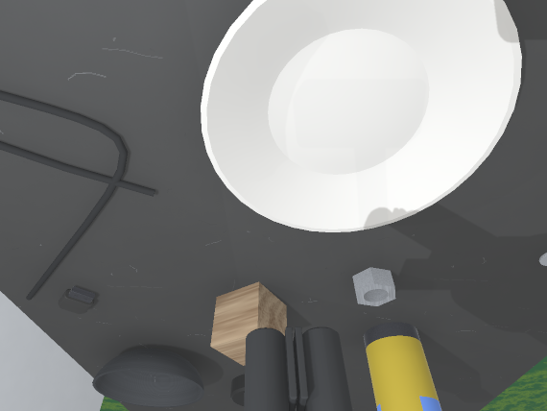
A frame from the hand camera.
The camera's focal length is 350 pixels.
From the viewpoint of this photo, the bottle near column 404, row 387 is 32 centimetres away.
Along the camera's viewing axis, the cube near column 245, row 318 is 30 centimetres out.
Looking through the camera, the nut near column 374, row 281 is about 29 centimetres away.
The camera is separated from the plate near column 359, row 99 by 19 centimetres.
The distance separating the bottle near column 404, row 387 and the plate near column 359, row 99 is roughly 27 centimetres.
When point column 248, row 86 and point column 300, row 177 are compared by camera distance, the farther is point column 300, row 177.
